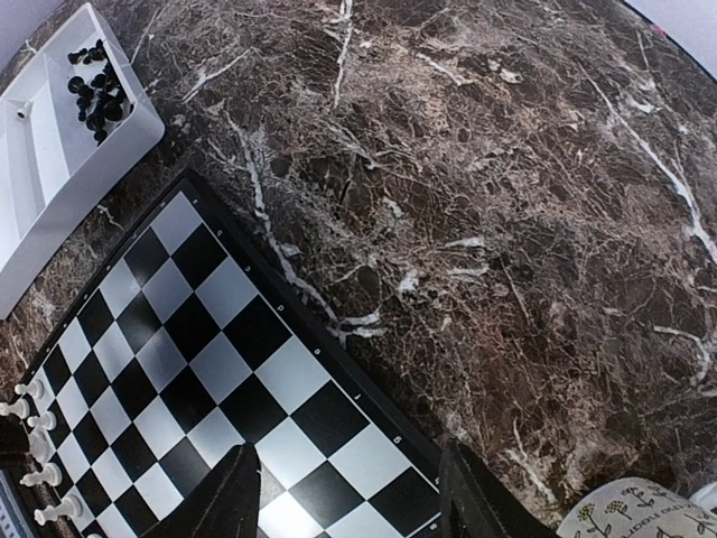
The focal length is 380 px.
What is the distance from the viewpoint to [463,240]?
0.708 ft

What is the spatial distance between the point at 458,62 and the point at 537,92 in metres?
0.060

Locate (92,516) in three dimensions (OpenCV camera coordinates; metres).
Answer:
(-0.195, 0.187, 0.205)

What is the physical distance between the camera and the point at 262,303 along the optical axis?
213mm

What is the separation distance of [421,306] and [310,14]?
0.839 ft

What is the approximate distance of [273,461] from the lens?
0.193 m

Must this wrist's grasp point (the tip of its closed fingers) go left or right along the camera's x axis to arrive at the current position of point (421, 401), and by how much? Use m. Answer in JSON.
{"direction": "right", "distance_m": 0.040}

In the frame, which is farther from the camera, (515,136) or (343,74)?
(343,74)

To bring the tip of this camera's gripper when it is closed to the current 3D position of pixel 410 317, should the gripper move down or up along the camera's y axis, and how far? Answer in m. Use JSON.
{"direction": "up", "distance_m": 0.025}

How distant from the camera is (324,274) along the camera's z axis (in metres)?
0.227

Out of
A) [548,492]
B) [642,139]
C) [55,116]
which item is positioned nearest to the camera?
[548,492]

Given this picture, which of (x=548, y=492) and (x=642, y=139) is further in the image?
(x=642, y=139)

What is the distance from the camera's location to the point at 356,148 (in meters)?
0.240

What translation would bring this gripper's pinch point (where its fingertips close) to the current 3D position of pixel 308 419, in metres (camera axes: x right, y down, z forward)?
(-0.022, 0.028, 0.101)

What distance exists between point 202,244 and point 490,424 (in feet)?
0.661

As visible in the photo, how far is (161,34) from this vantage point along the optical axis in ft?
1.023

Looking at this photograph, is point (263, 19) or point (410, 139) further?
point (263, 19)

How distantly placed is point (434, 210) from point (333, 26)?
0.586 feet

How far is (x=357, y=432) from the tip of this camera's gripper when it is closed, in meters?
0.101

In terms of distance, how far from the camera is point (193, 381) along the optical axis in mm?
212

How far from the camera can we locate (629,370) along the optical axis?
0.181m

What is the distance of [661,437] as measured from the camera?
0.166 meters

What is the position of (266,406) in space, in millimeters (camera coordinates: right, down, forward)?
(-45, 75, 201)

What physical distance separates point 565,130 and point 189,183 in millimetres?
255

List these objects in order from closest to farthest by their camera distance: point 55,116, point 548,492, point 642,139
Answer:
point 548,492, point 642,139, point 55,116

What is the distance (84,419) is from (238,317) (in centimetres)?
15.4

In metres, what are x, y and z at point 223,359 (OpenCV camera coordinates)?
(-0.072, 0.052, 0.211)
